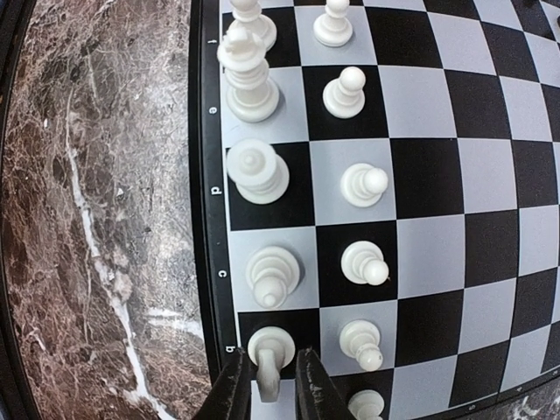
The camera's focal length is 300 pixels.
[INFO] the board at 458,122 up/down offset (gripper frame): up by 0.075 metres
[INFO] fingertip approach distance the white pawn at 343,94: 0.041 metres
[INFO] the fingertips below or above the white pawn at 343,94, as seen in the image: below
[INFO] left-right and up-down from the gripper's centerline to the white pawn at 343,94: right by 0.024 metres; up by 0.082 metres
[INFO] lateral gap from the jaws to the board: right by 0.078 metres
